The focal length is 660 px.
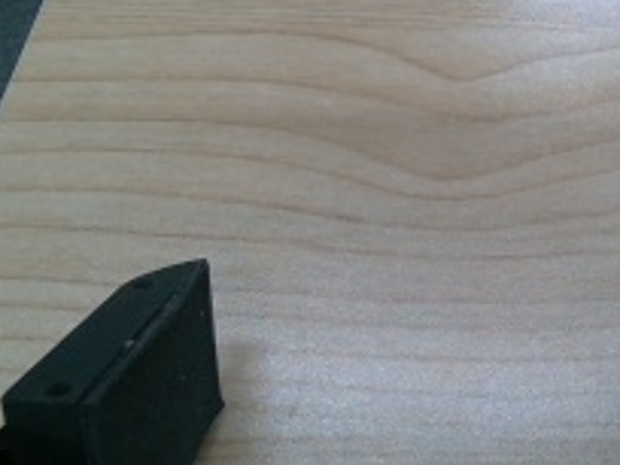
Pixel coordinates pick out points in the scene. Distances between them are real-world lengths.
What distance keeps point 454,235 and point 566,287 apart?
0.02 metres

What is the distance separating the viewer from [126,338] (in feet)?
0.24

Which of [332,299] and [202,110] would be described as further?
[202,110]

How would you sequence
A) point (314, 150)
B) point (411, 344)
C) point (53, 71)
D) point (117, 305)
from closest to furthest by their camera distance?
point (117, 305)
point (411, 344)
point (314, 150)
point (53, 71)

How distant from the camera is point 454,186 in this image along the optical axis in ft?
0.40

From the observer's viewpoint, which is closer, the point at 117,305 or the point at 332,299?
the point at 117,305

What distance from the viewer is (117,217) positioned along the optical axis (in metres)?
0.13

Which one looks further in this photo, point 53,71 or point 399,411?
point 53,71

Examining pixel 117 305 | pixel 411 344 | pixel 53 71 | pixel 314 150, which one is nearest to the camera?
pixel 117 305

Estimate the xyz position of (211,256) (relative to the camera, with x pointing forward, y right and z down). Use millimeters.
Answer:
(121, -17, 4)

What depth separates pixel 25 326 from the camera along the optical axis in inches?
4.69

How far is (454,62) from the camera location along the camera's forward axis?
0.14 metres

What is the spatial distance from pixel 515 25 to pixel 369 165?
0.158 feet

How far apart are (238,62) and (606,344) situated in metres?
0.09

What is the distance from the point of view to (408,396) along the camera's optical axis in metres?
0.10

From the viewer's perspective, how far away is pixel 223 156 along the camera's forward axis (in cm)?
13.2

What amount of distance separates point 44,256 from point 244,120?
0.147ft

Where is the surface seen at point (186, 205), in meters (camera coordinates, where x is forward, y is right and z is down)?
(0.127, -0.022, -0.005)

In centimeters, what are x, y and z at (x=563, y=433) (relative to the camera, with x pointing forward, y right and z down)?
(9.6, 3.9, 3.1)

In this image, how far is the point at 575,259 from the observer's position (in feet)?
0.36

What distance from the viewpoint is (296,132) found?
0.435ft

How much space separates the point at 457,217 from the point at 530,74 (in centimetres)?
3.8
